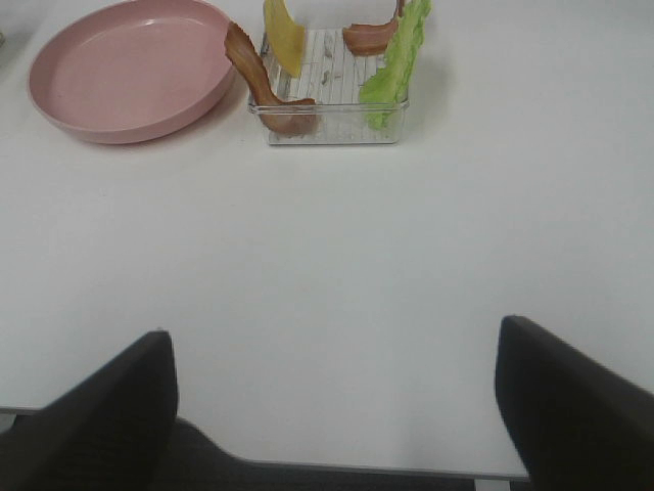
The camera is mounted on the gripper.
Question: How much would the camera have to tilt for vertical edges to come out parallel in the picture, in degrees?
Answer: 57 degrees

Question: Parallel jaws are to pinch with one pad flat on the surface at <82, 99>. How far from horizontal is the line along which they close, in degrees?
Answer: 84 degrees

